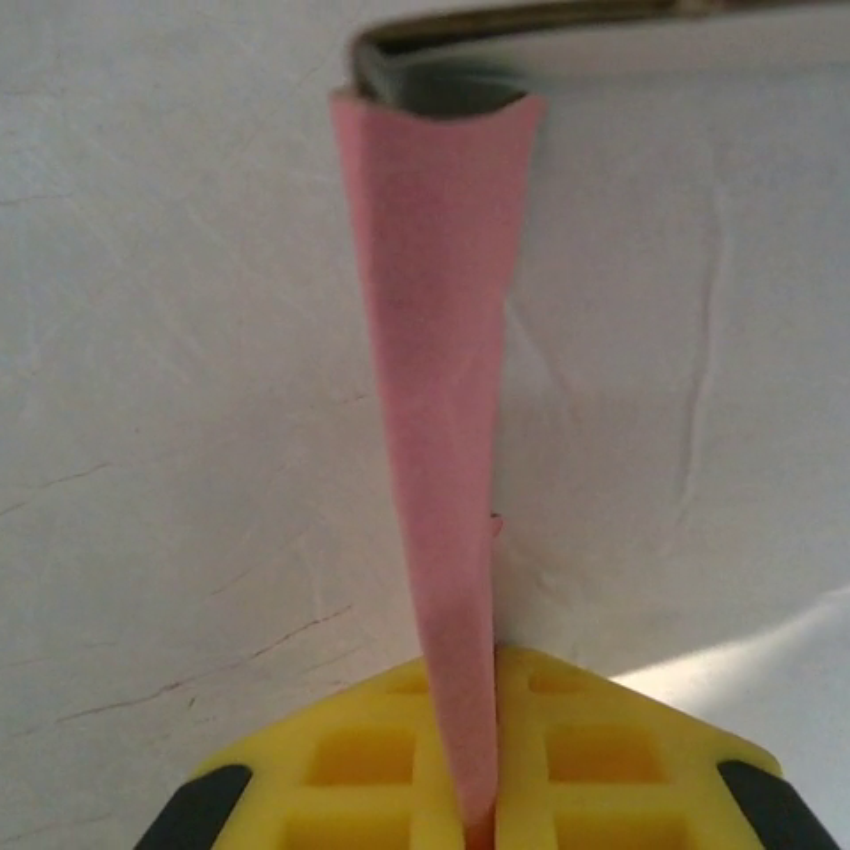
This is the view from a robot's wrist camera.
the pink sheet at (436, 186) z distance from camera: 10.1cm
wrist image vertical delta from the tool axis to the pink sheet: up: 5.9cm
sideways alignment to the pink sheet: left: 0.6cm
